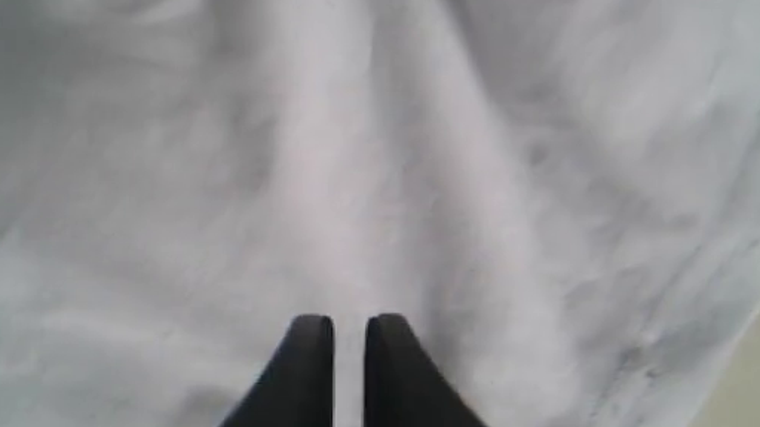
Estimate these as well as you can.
### How far must the jaws travel forward to reach the level of the hem seen at (658, 395)? Report lengths in cm. Round it. Reply in plain English.
For the fingertips to be even with the hem seen at (658, 395), the arm must advance 5 cm.

### Operator question: how far should I jog the arm left/right and up/down to center on the hem seen at (658, 395)? Report lengths in cm. Round it. Reply in plain English.
Aligning the claw with the hem seen at (658, 395) in the tool frame takes 8 cm to the right and 4 cm down.

